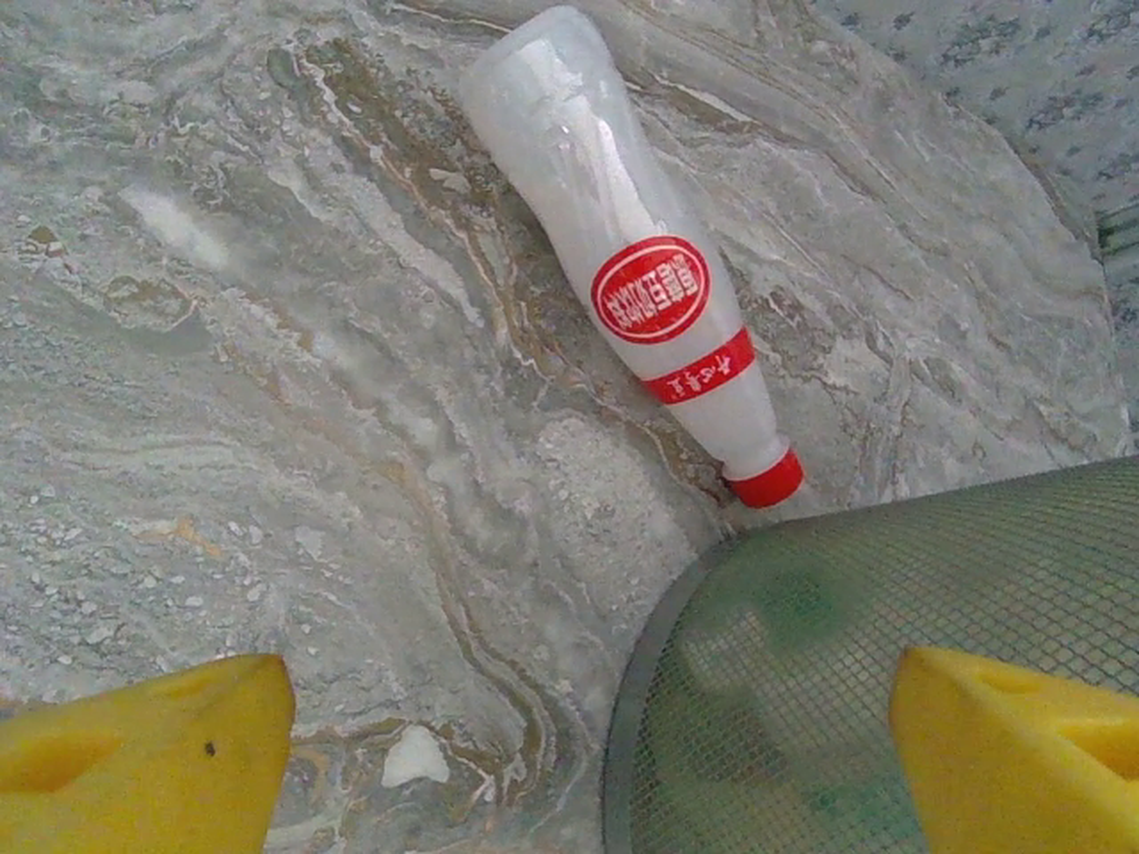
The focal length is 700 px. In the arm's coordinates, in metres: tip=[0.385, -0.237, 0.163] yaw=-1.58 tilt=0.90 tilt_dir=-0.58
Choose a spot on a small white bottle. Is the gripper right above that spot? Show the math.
Small white bottle: at (547, 107)
Going straight down, the gripper lands at: (321, 652)
Gap right in the picture ≈ 0.042 m
Gap up in the picture ≈ 0.173 m
Picture right, in the arm's axes = (cos(yaw), sin(yaw)) = (cos(-1.58), sin(-1.58)) = (-0.009, -1.000)
Picture up, in the arm's axes = (-sin(yaw), cos(yaw)) = (1.000, -0.009)
Move = gap right × picture right + gap up × picture up = 0.042 × (-0.009, -1.000) + 0.173 × (1.000, -0.009) = (0.173, -0.044) m
Target = tip + move = (0.385, -0.237) + (0.173, -0.044) = (0.558, -0.281) m
Length of the move = √(0.173² + (-0.044)²) = 0.179 m
Lined up (within 0.02 m)? 0.179 ≥ 0.02, so no
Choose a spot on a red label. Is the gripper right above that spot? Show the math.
Red label: at (650, 289)
Going straight down, the gripper lands at: (321, 652)
Gap right in the picture ≈ 0.090 m
Gap up in the picture ≈ 0.123 m
Picture right, in the arm's axes = (cos(yaw), sin(yaw)) = (cos(-1.58), sin(-1.58)) = (-0.009, -1.000)
Picture up, in the arm's axes = (-sin(yaw), cos(yaw)) = (1.000, -0.009)
Move = gap right × picture right + gap up × picture up = 0.090 × (-0.009, -1.000) + 0.123 × (1.000, -0.009) = (0.122, -0.091) m
Target = tip + move = (0.385, -0.237) + (0.122, -0.091) = (0.507, -0.328) m
Length of the move = √(0.122² + (-0.091)²) = 0.152 m
Lined up (within 0.02 m)? 0.152 ≥ 0.02, so no
